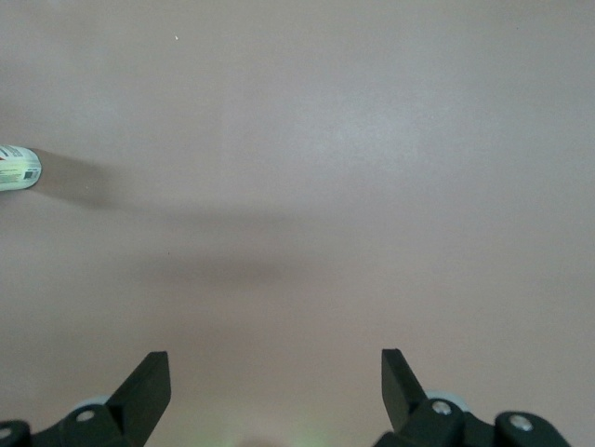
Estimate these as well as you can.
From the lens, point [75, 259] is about 65.0 centimeters away.
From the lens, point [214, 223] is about 63.5 centimeters away.
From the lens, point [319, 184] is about 62.0 centimeters away.
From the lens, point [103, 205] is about 63.2 centimeters away.
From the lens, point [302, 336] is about 66.6 centimeters away.
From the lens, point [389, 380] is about 14.2 centimeters away.
